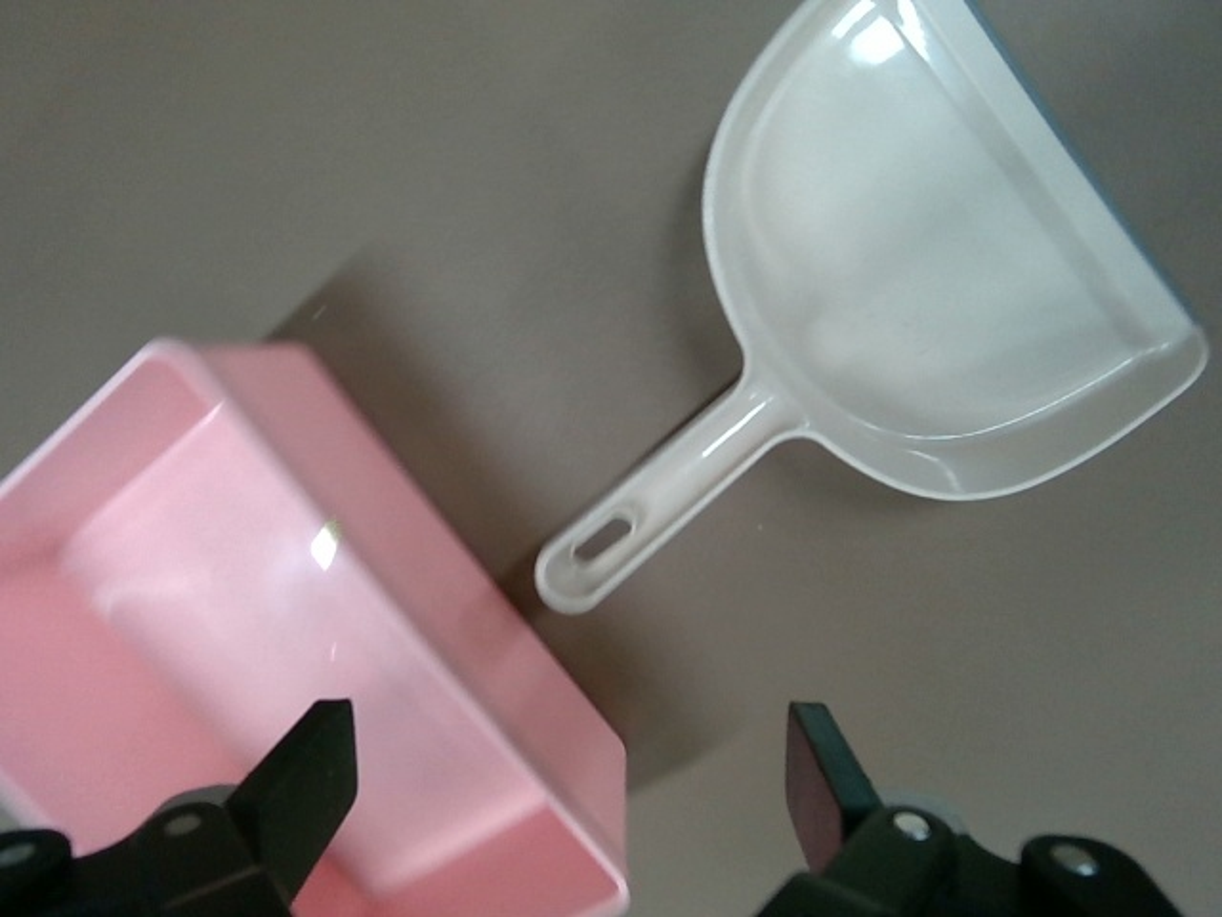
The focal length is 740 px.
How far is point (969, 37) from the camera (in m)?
0.315
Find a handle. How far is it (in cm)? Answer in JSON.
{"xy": [694, 467], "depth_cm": 33.0}
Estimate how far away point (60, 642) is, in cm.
42.6
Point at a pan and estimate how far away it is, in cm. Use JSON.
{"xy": [948, 314], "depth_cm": 34.6}
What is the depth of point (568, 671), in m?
0.419
